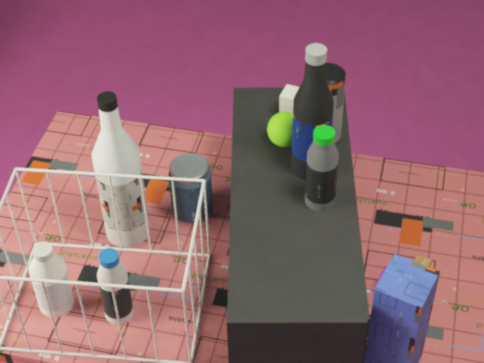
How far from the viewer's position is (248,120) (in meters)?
1.50

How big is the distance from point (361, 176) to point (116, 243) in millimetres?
466

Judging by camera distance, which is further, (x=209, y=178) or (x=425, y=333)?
(x=209, y=178)

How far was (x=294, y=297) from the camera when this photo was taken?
4.047 ft

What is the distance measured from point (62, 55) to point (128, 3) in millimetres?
400

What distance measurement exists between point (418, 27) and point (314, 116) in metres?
2.22

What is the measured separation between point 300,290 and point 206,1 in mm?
2461

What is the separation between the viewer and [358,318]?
1206 millimetres

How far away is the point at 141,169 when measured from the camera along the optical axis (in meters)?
1.45

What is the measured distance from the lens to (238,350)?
1250mm

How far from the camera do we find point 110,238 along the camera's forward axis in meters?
1.53

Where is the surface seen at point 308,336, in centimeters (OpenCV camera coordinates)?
(9.1, 21.4, 122.6)

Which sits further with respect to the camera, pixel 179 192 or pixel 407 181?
pixel 407 181

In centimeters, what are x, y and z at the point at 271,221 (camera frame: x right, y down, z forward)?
(4.4, 6.1, 133.4)

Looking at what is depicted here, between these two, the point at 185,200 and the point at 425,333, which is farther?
the point at 185,200

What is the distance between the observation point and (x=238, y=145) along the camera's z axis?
1455 millimetres

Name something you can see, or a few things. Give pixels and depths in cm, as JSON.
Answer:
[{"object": "bottle", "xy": [310, 107], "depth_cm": 129.3}]

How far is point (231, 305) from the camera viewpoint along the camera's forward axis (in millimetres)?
1225
